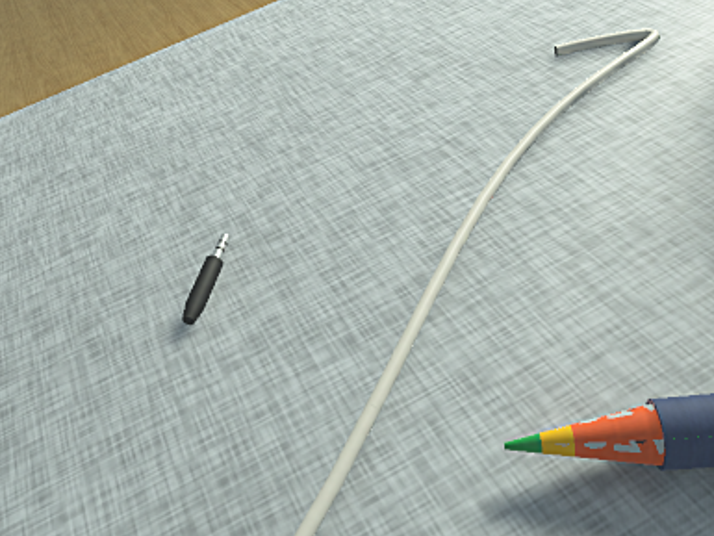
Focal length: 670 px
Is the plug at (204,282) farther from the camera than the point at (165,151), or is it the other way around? point at (165,151)
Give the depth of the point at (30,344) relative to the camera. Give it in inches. 9.2
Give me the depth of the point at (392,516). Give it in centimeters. 16.2
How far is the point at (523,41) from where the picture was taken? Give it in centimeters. 31.6
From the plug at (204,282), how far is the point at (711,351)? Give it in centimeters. 15.6
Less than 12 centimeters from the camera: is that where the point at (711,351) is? Nope.
